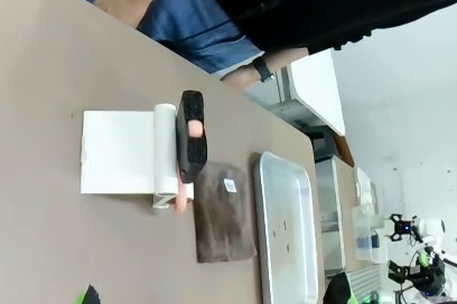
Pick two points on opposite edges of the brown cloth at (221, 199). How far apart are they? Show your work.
Real span ≈ 16.8 cm
Endpoints: (219, 164), (227, 260)
Span in pixels = √((227 - 219)² + (260 - 164)²) = 96 px
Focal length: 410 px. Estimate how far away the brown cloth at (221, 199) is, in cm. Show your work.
Depth = focal length × real span / span in pixels = 410 × 16.8 / 96 = 71.8 cm
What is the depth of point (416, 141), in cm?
334.2
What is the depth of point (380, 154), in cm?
357.5
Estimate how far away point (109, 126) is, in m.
0.483
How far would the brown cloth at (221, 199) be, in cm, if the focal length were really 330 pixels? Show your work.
Depth = focal length × real span / span in pixels = 330 × 16.8 / 96 = 57.8 cm
